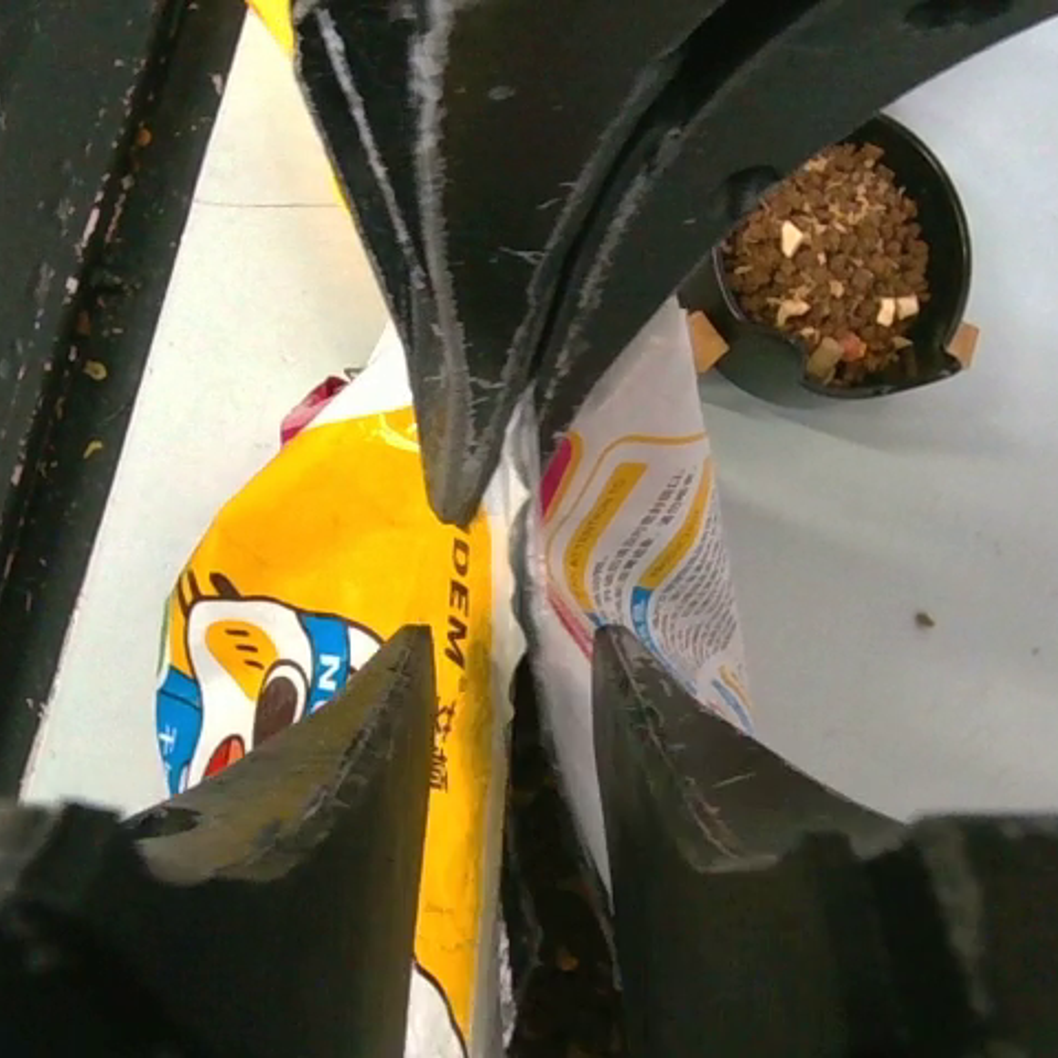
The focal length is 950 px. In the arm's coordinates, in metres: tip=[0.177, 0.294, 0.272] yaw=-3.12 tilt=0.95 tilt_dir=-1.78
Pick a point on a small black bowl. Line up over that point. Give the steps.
Small black bowl: pixel (759, 364)
Spot straight below the gripper: (329, 593)
Error right in the image: about 0.170 m
Error up in the image: about 0.094 m
Image right, in the arm's axes = (cos(yaw), sin(yaw)) = (cos(-3.12), sin(-3.12)) = (-1.000, -0.022)
Image up, in the arm's axes = (-sin(yaw), cos(yaw)) = (0.022, -1.000)
Move = error right * image right + error up * image up = 0.170 * (-1.000, -0.022) + 0.094 * (0.022, -1.000) = (-0.168, -0.098) m
New position = tip + move = (0.177, 0.294) + (-0.168, -0.098) = (0.009, 0.196) m
Distance to move = sqrt((-0.168)^2 + (-0.098)^2) = 0.194 m
Lined up before the move (within 0.02 m)? 0.194 >= 0.02, so no
